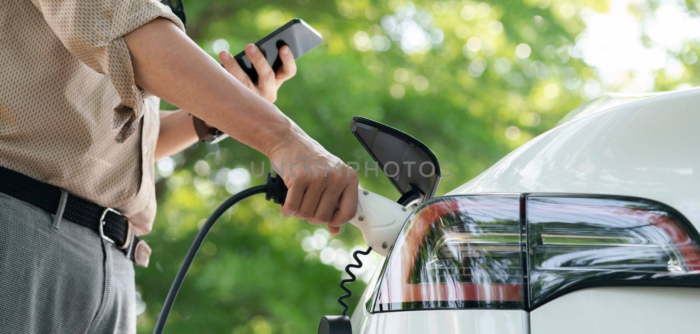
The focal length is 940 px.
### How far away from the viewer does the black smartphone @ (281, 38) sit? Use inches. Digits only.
60.7

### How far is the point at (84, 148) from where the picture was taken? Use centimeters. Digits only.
124.4

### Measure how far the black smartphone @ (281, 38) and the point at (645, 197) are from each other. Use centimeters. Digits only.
76.6

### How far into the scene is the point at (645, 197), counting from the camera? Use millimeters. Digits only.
938

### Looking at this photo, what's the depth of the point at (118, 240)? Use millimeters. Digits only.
1354

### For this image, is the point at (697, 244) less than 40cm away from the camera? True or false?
false

